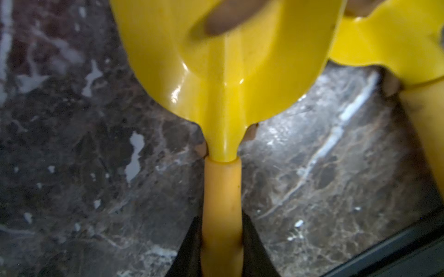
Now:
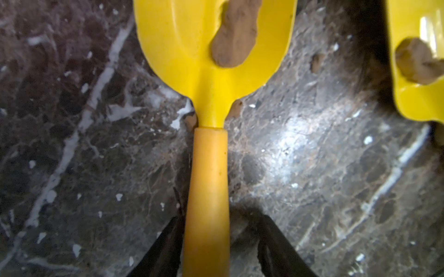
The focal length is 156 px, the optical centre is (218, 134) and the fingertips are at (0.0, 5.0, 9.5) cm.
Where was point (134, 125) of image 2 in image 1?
[46, 96]
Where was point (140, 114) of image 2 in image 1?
[50, 83]
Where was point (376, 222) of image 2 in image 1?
[315, 188]
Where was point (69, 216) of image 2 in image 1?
[13, 188]
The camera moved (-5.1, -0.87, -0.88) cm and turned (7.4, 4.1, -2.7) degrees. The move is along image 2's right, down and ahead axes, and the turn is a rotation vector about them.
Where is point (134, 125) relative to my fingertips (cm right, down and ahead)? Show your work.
In image 1: (46, 96)
Lens distortion: small
With the camera's turn undone = (46, 96) rotated by (-7.4, -4.1, 2.7) degrees = (26, 106)
Parallax in x = 26 - 134 = -108 px
Pixels from centre = 26 - 218 = -192 px
Depth = (focal length * move right - pixels from centre * move ahead) / parallax = (156 * (-5.1) - (-192) * (-0.88)) / (-108) = (-795.6 - 168.96) / (-108) = -964.56 / (-108) = 8.9 cm
Right of the camera = (x - centre x) * depth / focal length = (134 - 218) * 8.9 / 156 = -4.8 cm
Down from the camera = (y - centre y) * depth / focal length = (125 - 134) * 8.9 / 156 = -0.5 cm
Offset = (right, down, depth) - fingertips = (-4.8, -0.5, 8.9) - (0.0, 5.0, 9.5) = (-4.8, -5.5, -0.6) cm
If I closed now, would that point be between the fingertips? no
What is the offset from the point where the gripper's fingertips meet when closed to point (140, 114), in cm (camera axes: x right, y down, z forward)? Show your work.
In image 1: (50, 83)
Lens distortion: small
With the camera's turn undone = (50, 83) rotated by (-7.4, -4.1, 2.7) degrees = (33, 93)
Parallax in x = 33 - 140 = -107 px
Pixels from centre = 33 - 218 = -185 px
Depth = (focal length * move right - pixels from centre * move ahead) / parallax = (156 * (-5.1) - (-185) * (-0.88)) / (-107) = (-795.6 - 162.8) / (-107) = -958.4 / (-107) = 9.0 cm
Right of the camera = (x - centre x) * depth / focal length = (140 - 218) * 9.0 / 156 = -4.5 cm
Down from the camera = (y - centre y) * depth / focal length = (114 - 134) * 9.0 / 156 = -1.2 cm
Offset = (right, down, depth) - fingertips = (-4.5, -1.2, 9.0) - (0.0, 5.0, 9.5) = (-4.5, -6.2, -0.5) cm
If I closed now, would that point be between the fingertips? no
